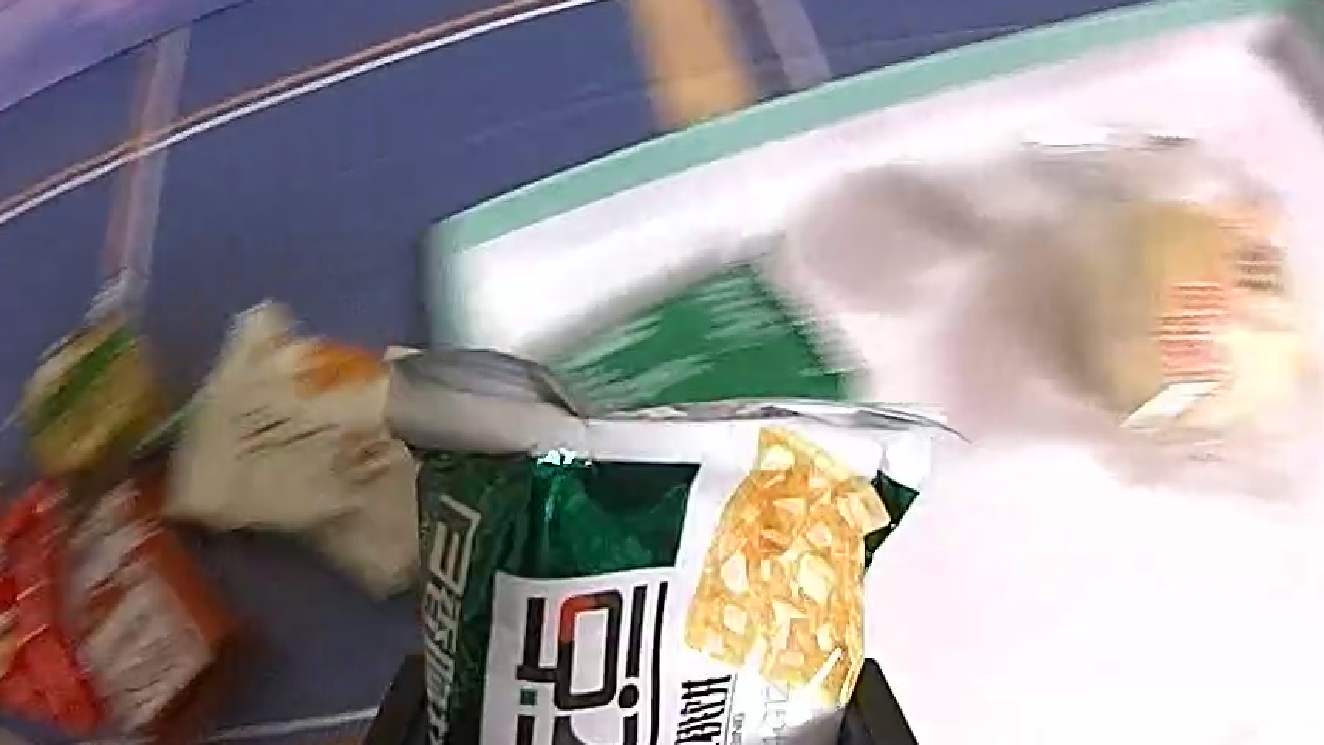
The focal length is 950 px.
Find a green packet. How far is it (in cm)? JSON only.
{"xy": [642, 591], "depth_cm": 9.4}
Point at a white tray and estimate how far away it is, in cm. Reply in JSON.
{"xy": [1184, 680], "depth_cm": 19.4}
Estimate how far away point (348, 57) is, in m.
0.322
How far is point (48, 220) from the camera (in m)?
0.325
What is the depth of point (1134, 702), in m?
0.194
